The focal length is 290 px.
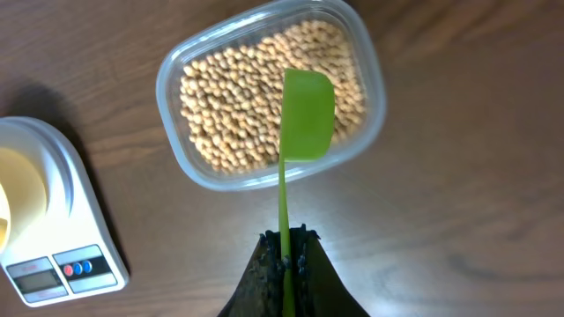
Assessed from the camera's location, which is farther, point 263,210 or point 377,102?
point 263,210

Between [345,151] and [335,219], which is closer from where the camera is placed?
[345,151]

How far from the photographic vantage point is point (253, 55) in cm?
22.1

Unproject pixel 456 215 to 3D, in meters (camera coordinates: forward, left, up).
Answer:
(0.256, -0.160, -0.053)

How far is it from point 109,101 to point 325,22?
0.802 ft

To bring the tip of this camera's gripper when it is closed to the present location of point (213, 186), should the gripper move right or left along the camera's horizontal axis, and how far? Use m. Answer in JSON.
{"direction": "left", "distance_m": 0.050}

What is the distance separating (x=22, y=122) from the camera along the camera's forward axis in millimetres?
300

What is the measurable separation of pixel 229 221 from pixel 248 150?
11.2 centimetres

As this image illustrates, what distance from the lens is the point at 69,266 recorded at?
327mm

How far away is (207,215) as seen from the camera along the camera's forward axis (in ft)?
1.000

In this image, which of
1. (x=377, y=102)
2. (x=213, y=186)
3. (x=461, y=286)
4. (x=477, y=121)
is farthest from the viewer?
(x=461, y=286)

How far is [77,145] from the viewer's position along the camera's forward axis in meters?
0.324

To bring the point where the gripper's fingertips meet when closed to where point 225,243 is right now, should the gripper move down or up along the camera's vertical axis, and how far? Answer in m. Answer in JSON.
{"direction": "down", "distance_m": 0.058}

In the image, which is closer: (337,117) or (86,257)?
(337,117)

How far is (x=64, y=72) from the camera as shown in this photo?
12.37 inches

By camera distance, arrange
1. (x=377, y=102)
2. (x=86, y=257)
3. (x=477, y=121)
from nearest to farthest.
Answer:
(x=377, y=102) < (x=477, y=121) < (x=86, y=257)

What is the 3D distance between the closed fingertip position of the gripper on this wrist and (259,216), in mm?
201

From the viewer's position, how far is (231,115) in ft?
0.721

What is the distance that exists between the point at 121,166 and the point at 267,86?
20.2 centimetres

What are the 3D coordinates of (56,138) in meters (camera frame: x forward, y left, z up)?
(0.303, 0.238, 0.019)

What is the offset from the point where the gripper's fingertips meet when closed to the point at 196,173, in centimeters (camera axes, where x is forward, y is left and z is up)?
(12.5, 6.4, 2.2)

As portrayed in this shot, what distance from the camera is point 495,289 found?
0.850 feet

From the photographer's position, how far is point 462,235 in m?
0.258

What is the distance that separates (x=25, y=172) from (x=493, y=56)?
43.6cm

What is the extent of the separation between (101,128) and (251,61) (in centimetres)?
20.3

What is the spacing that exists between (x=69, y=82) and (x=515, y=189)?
0.457 metres

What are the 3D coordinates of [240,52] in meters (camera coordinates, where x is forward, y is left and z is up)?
(0.220, 0.030, 0.081)
